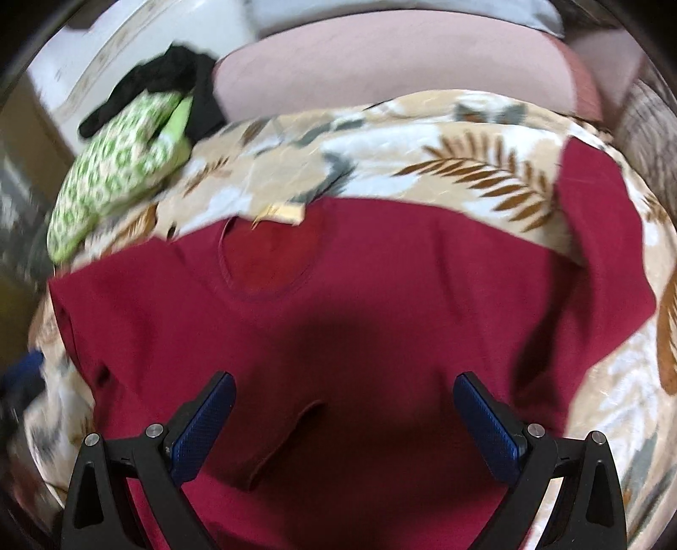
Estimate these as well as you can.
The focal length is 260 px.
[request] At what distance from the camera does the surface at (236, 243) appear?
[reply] 21.8 cm
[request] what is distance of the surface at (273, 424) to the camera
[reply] 13.7 cm
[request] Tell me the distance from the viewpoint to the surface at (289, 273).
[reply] 19.3 cm
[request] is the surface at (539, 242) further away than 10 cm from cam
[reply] yes
